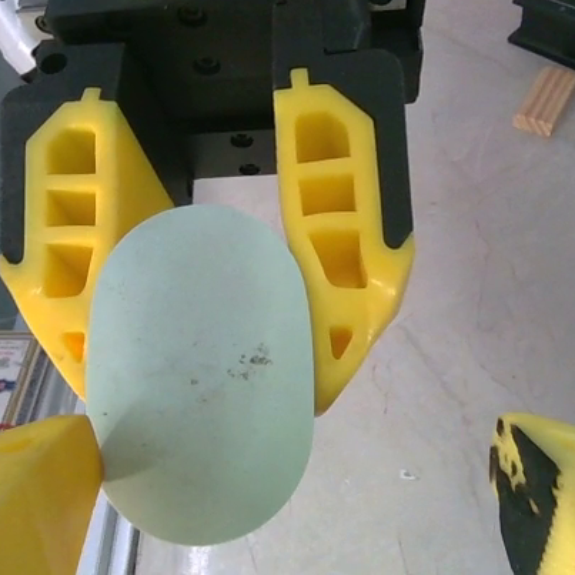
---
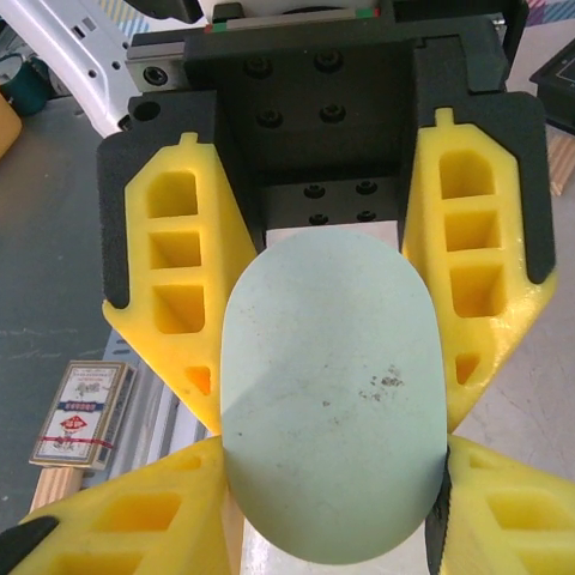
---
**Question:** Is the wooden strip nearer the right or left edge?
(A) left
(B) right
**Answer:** (A)

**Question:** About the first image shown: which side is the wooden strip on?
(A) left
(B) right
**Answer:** (B)

